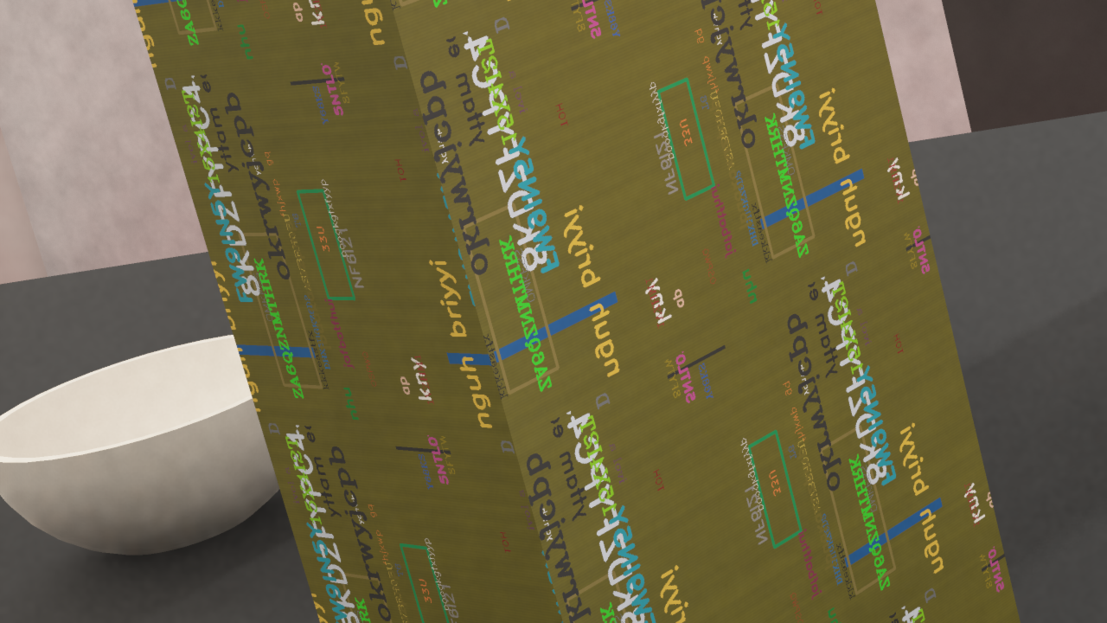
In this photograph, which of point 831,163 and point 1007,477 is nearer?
point 831,163

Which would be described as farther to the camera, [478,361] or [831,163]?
[831,163]

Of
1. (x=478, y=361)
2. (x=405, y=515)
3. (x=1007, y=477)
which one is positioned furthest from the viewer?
(x=1007, y=477)

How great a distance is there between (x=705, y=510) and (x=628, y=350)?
3.0 centimetres

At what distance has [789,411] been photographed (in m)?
0.42

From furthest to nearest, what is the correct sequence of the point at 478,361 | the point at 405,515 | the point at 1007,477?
the point at 1007,477, the point at 405,515, the point at 478,361

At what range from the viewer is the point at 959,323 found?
68.6 centimetres

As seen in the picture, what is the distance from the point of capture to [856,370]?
1.429 feet

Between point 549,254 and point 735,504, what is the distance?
0.06m

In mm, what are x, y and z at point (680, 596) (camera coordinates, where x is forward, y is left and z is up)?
(410, -19, -44)

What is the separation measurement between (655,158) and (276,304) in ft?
0.21

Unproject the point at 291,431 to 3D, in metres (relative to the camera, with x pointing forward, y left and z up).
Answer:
(0.428, 0.042, -0.019)

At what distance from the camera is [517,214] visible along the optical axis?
38.7cm

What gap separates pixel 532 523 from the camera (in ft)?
1.28

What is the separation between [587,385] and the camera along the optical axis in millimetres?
397

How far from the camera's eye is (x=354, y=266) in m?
0.40

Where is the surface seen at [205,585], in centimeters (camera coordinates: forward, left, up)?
(64.0, 8.3, -6.5)

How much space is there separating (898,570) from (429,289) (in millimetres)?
103

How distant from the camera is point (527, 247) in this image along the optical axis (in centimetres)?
38.8

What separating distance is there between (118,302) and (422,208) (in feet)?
2.05

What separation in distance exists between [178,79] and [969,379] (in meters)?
0.28

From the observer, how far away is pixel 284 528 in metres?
0.67

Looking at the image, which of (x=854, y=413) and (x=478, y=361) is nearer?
(x=478, y=361)
